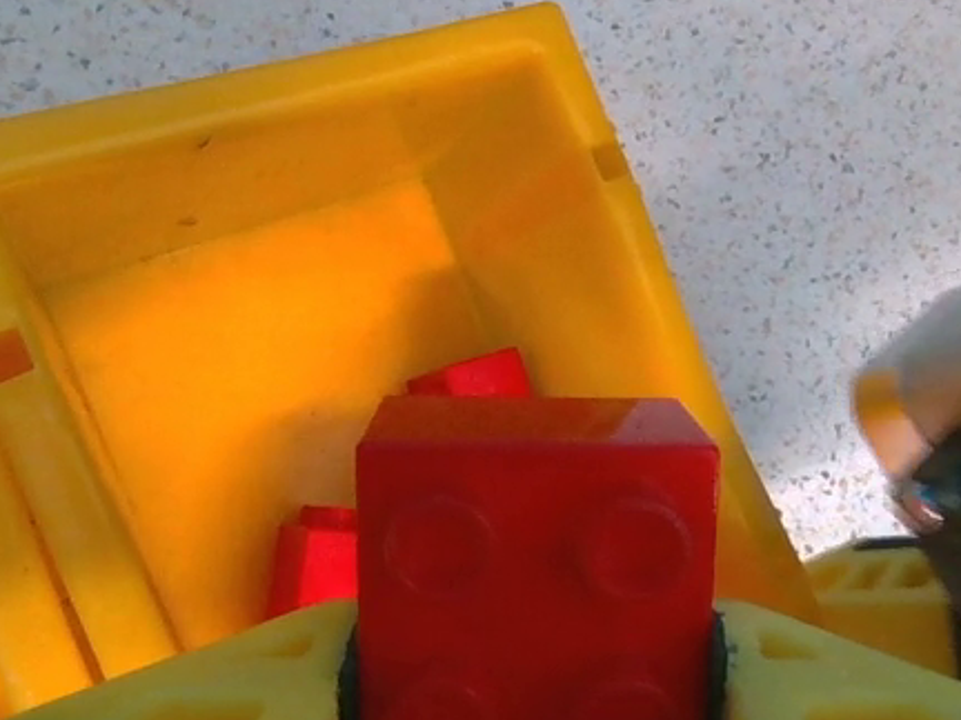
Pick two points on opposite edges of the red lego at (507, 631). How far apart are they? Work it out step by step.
Actual span: about 3.1 cm
Edges: (359, 631), (710, 631)
Span in the image = 710 - 359 = 351 px
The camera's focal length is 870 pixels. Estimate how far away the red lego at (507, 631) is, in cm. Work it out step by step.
Depth = focal length * actual span / span in the image = 870 * 3.1 / 351 = 7.7 cm
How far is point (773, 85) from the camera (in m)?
0.297
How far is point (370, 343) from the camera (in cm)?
22.3
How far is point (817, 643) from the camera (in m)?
0.078
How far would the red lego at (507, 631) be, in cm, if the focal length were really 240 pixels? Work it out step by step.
Depth = focal length * actual span / span in the image = 240 * 3.1 / 351 = 2.1 cm
